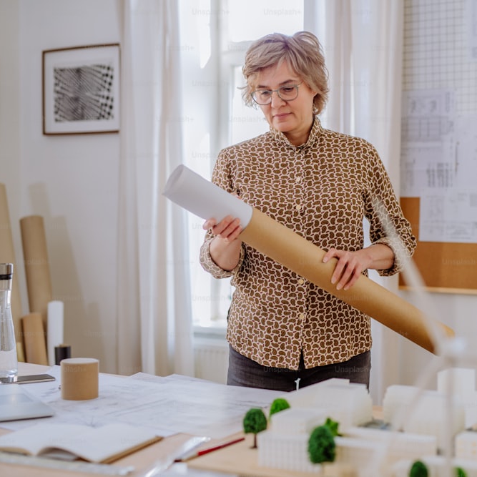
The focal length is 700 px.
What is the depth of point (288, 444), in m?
1.240
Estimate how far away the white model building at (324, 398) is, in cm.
140.5
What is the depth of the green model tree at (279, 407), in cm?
140.3
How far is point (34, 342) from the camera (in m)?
3.480
